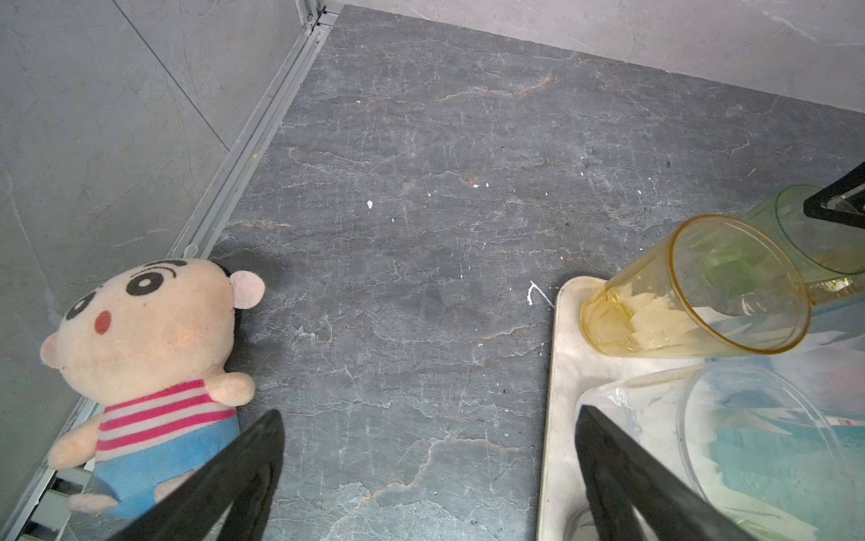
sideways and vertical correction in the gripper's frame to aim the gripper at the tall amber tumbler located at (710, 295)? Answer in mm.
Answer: right by 212; down by 39
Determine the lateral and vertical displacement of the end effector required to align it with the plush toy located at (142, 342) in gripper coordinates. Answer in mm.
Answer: left by 199; down by 54
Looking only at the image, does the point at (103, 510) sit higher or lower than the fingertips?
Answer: lower
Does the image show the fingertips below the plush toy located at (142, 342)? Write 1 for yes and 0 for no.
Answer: 1
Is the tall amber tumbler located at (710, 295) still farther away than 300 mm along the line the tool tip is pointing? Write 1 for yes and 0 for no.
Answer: 0
